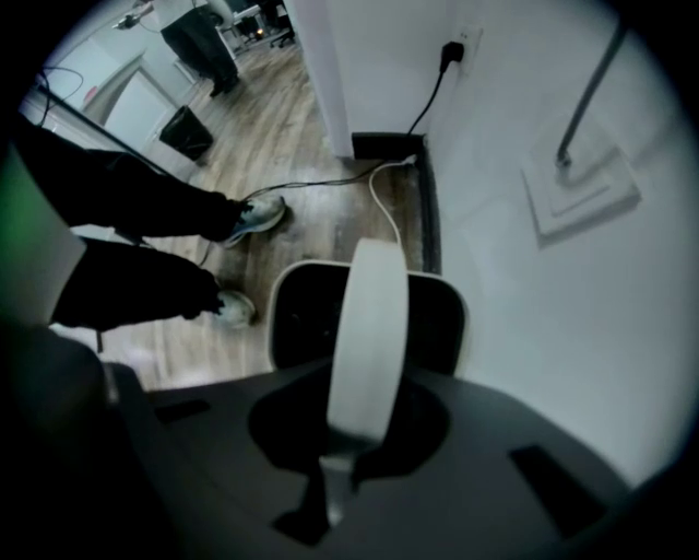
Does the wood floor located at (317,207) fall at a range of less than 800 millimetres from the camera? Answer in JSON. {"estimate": true}
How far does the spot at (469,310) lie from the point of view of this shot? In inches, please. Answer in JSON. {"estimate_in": 8}
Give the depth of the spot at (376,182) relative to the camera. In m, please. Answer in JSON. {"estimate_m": 0.45}
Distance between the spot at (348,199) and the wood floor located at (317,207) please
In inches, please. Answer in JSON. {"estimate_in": 4}
